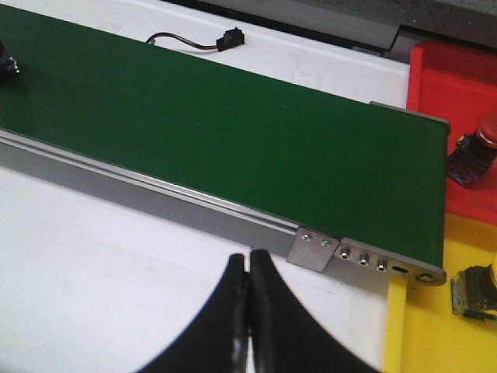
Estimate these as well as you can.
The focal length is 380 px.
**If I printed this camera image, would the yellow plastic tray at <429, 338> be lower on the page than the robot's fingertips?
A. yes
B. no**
A

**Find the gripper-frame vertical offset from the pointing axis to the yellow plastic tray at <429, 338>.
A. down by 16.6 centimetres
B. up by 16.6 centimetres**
A

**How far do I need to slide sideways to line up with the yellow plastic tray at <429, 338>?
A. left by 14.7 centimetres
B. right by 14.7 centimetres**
B

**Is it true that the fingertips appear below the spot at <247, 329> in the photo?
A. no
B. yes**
A

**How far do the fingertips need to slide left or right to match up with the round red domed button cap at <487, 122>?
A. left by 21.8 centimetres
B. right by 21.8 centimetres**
B

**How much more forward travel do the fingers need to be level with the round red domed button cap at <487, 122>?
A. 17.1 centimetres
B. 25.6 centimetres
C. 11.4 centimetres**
B

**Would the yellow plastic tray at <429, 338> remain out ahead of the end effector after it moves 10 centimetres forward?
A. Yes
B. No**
A

